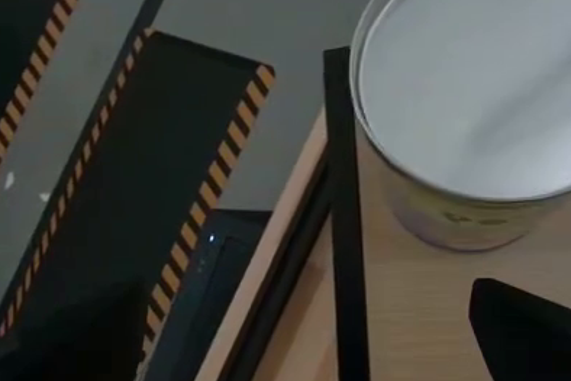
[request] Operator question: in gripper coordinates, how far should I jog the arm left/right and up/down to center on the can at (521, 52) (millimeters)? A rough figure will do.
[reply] Right: 42 millimeters, up: 55 millimeters.
